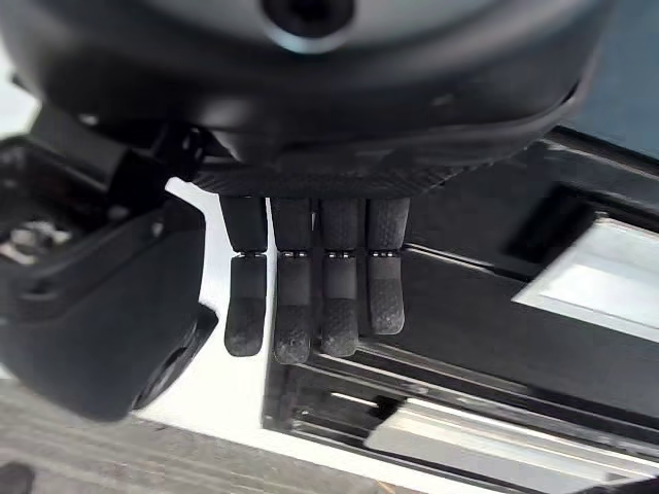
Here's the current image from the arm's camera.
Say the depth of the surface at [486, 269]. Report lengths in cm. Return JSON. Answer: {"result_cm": 22.6}
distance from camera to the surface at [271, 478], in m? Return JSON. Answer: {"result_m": 0.565}
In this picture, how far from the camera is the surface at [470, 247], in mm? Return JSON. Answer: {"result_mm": 215}
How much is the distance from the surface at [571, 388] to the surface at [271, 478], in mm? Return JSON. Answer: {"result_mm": 506}
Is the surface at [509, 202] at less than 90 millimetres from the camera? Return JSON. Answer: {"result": false}
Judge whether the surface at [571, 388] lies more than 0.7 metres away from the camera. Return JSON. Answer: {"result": false}
